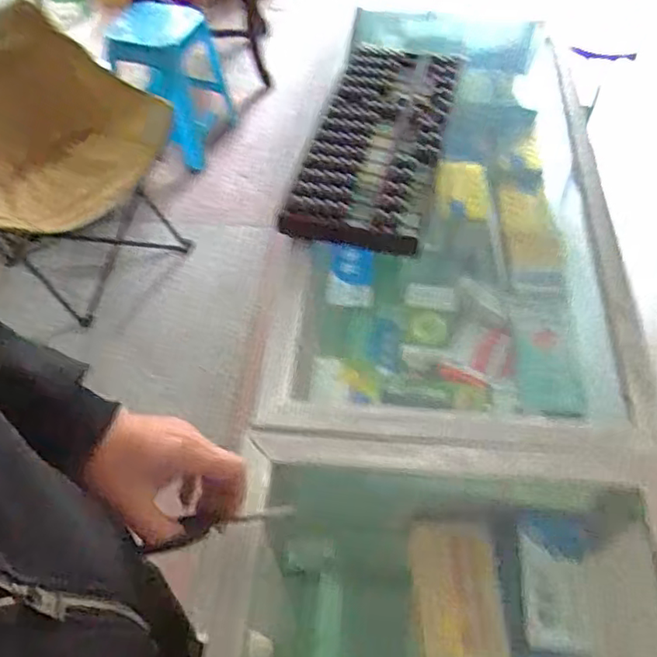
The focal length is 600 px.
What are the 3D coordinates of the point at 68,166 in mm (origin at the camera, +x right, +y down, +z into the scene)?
(-694, -433, 1592)

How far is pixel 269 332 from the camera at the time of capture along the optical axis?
174.3 cm

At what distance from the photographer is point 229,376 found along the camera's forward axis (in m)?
1.75

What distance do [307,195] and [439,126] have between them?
24.0 centimetres

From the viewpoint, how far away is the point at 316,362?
2.396ft

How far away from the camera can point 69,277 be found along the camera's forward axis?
70.69 inches

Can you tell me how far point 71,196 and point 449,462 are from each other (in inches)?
54.31

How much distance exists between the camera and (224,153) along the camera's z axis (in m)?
2.14

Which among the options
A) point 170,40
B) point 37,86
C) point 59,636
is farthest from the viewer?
point 170,40

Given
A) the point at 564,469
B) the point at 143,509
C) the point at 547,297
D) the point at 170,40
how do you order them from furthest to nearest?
the point at 170,40 → the point at 547,297 → the point at 564,469 → the point at 143,509

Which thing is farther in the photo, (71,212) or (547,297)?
(71,212)

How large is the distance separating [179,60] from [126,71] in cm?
21.2

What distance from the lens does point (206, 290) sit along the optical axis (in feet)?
5.91

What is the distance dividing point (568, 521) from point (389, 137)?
0.54 metres

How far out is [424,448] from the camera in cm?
56.9

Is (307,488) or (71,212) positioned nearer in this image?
(307,488)

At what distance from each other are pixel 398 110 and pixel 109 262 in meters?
1.24

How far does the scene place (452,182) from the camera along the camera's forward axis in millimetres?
1025

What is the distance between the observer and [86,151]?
5.300 feet

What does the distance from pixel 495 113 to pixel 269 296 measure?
0.88 meters

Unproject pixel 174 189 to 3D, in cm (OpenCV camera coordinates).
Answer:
(-54.7, -49.5, 211.4)

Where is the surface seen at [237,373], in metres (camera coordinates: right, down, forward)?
(-0.268, 0.131, 1.751)
